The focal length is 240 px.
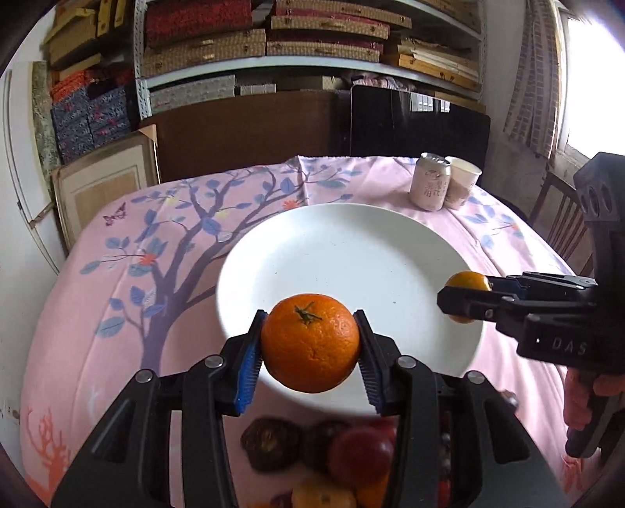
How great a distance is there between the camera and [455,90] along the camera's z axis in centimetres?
95.8

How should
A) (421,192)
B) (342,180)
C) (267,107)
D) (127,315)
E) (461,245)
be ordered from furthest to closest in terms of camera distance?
(267,107) > (342,180) > (421,192) > (461,245) > (127,315)

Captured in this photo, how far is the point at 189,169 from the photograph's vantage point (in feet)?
3.009

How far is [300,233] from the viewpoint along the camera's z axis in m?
0.289

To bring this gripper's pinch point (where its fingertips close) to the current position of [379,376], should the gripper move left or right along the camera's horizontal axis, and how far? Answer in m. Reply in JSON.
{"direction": "right", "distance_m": 0.025}

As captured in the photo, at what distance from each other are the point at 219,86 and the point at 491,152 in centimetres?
160.5

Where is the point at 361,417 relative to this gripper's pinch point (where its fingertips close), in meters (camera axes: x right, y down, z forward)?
(0.035, 0.071, 0.001)

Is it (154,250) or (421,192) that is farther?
(421,192)

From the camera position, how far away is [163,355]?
176 millimetres

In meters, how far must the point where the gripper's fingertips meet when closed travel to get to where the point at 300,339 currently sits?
0.044

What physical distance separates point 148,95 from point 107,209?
0.725 metres

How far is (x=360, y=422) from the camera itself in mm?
129

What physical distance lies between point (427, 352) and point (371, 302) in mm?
74

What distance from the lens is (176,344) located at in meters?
0.187

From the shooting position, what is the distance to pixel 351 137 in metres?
0.951

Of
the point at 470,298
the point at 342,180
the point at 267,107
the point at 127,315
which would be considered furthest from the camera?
the point at 267,107

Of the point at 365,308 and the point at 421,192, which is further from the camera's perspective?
the point at 421,192

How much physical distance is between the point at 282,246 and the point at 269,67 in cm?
104.3

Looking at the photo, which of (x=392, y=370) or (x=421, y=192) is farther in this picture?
(x=421, y=192)

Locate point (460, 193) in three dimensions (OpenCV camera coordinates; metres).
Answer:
(0.270, -0.114, 0.358)

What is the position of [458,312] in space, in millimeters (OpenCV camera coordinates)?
(92, 34, 126)

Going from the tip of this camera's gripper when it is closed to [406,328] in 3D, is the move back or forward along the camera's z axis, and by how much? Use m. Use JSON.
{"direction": "forward", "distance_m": 0.071}

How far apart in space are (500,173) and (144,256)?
1.767 metres

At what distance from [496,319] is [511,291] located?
1.85 inches

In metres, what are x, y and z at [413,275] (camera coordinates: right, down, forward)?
(0.117, 0.020, 0.253)

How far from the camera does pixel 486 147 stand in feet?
3.557

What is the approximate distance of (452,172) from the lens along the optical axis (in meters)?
0.344
